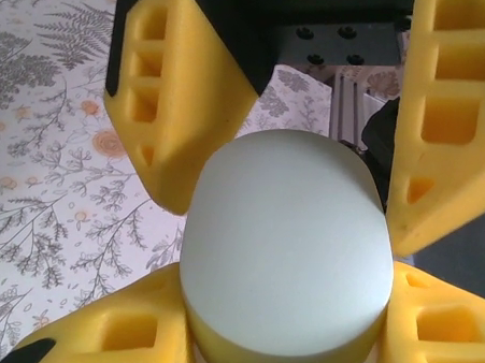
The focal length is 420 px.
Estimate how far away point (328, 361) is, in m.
0.07
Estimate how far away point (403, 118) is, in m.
0.09
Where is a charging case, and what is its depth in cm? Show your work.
Position in the image: (284, 252)
Edges: (180, 260), (391, 260)
Size in pixels = 391 - 180 = 211 px
True size ≈ 3.8 cm
Distance from the camera = focal length × true size / size in pixels = 420 × 3.8 / 211 = 7.6 cm
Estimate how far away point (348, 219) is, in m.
0.08
